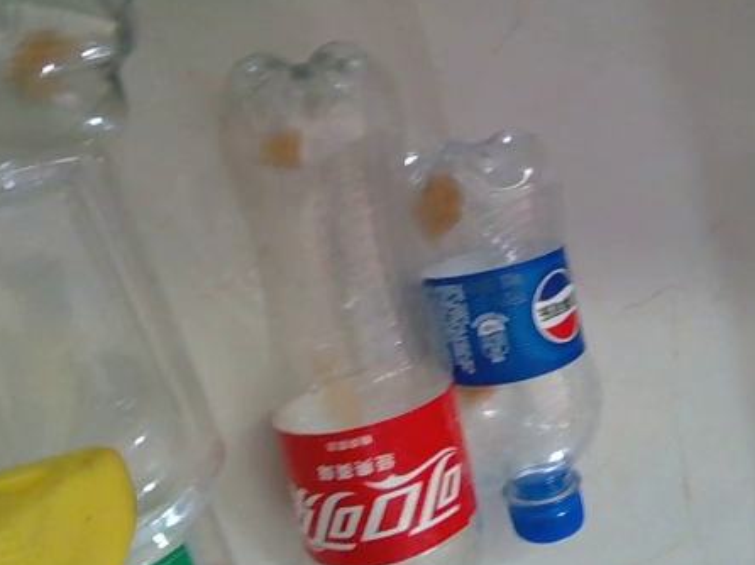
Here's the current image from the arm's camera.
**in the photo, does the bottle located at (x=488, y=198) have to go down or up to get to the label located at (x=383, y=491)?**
down

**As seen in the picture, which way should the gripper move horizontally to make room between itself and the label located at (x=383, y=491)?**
right

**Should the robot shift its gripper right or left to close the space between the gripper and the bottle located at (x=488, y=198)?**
right

